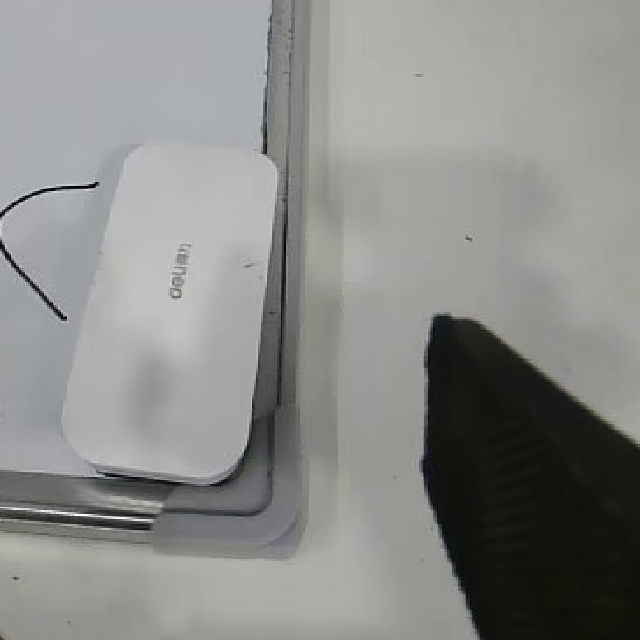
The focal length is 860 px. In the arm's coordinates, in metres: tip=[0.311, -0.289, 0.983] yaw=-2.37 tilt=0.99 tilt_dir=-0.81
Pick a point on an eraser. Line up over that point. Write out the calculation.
Eraser: at (172, 311)
Going straight down, the gripper lands at: (190, 587)
Error right in the image ~ -0.006 m
Error up in the image ~ 0.083 m
Image right, in the arm's axes = (cos(yaw), sin(yaw)) = (cos(-2.37), sin(-2.37)) = (-0.717, -0.697)
Image up, in the arm's axes = (-sin(yaw), cos(yaw)) = (0.697, -0.717)
Move = error right * image right + error up * image up = -0.006 * (-0.717, -0.697) + 0.083 * (0.697, -0.717) = (0.062, -0.055) m
Goal = tip + move = (0.311, -0.289) + (0.062, -0.055) = (0.373, -0.344) m
Distance to move = sqrt(0.062**2 + (-0.055)**2) = 0.083 m
Lined up before moving (within 0.02 m)? 0.083 >= 0.02, so no
